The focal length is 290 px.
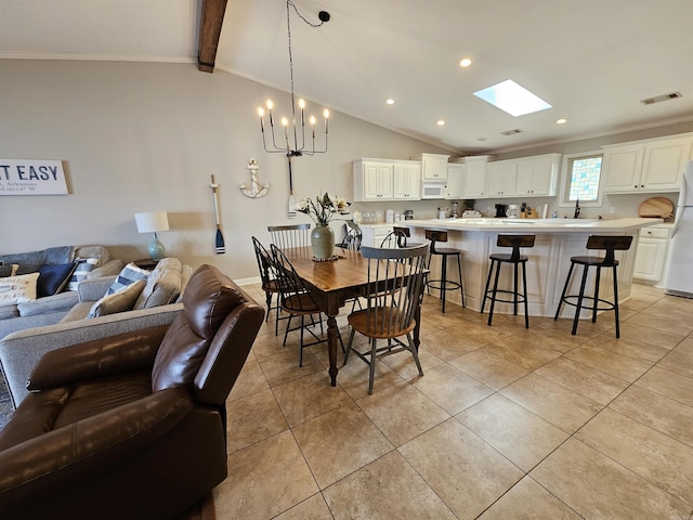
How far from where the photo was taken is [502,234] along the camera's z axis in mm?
3135

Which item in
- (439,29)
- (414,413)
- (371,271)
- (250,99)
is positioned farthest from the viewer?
(250,99)

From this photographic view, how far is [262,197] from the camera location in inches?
192

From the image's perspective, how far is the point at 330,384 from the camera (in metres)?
2.23

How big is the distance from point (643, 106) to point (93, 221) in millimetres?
7609

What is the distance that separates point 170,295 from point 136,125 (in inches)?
129

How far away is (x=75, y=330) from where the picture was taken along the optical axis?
1.68m

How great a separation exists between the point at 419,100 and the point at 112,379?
4.92 m

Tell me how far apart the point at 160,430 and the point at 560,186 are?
273 inches

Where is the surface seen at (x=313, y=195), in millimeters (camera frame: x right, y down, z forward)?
(-608, -1186, 5305)

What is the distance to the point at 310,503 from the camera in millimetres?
1365

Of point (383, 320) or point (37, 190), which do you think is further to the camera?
point (37, 190)

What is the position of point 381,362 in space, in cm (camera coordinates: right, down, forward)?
(31, 90, 254)

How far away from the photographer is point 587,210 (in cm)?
529

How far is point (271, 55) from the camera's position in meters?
3.89

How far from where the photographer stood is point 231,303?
133 centimetres

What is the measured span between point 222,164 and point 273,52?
173 cm

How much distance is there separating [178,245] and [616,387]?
5.22m

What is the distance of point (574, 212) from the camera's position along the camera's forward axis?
541cm

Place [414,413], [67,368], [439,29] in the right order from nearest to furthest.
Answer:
[67,368]
[414,413]
[439,29]

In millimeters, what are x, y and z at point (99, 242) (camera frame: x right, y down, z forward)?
(-3369, -243, 3924)

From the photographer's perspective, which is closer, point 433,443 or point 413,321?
point 433,443

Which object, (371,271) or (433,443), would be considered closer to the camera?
(433,443)
